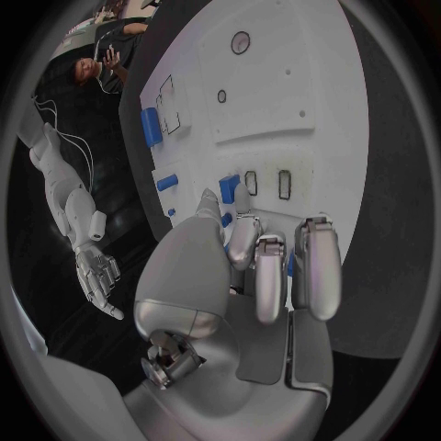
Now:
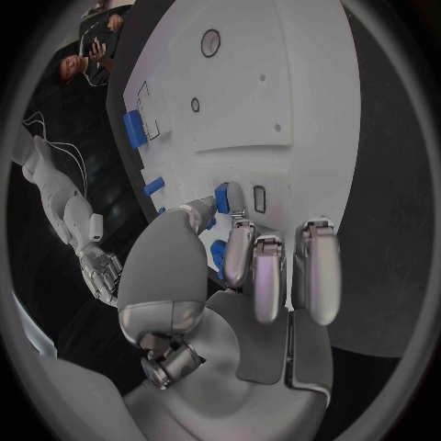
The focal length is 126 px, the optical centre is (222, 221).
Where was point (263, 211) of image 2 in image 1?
[287, 198]
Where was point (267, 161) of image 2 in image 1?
[292, 147]
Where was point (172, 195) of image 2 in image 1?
[185, 194]
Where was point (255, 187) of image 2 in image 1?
[281, 173]
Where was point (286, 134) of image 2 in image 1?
[310, 119]
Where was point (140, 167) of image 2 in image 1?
[150, 169]
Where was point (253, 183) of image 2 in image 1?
[278, 168]
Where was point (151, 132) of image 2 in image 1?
[170, 126]
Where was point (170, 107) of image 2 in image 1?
[192, 102]
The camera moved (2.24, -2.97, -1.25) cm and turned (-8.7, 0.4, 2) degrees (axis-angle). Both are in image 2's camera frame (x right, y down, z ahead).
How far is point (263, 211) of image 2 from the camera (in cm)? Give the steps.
Same point in image 1: (287, 198)
Lens distortion: too large to triangulate
Estimated depth ≈ 12.3 cm
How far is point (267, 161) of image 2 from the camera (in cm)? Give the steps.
Same point in image 1: (292, 147)
Lens distortion: too large to triangulate
Estimated depth ≈ 10.3 cm
